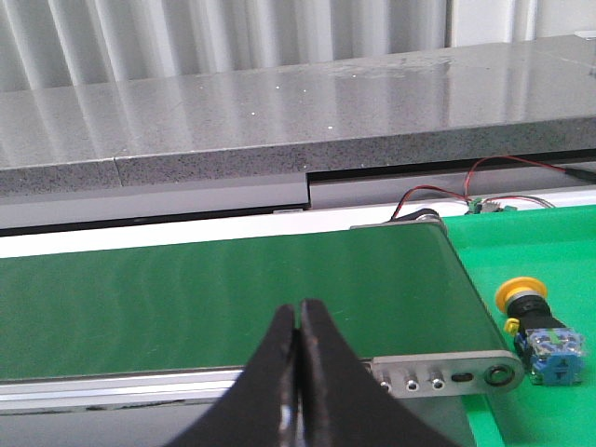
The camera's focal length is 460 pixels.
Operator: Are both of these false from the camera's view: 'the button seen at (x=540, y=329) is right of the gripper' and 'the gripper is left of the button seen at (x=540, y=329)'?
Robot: no
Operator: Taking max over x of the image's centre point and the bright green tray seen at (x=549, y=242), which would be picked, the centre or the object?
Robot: the object
